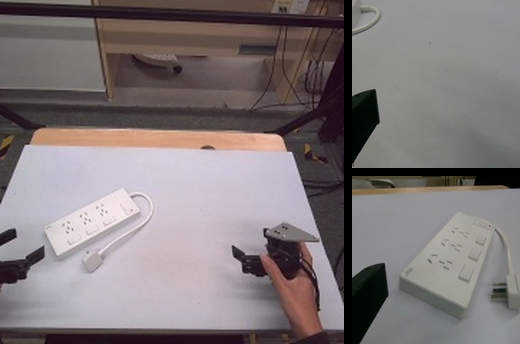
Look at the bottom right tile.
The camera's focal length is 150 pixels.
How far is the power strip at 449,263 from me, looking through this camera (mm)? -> 205
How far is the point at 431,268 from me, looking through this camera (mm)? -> 194
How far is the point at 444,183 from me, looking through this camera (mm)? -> 1638
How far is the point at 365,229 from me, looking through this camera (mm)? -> 272
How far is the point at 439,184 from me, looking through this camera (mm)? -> 1726
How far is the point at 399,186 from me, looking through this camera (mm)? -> 2054
